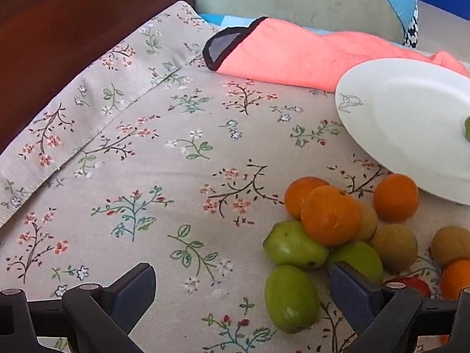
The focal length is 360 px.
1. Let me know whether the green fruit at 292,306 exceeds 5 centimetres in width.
No
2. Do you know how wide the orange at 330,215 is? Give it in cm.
3.3 centimetres
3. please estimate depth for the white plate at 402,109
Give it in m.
0.303 metres
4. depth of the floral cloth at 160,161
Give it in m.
0.269 metres
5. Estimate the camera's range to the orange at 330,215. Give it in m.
0.179 metres
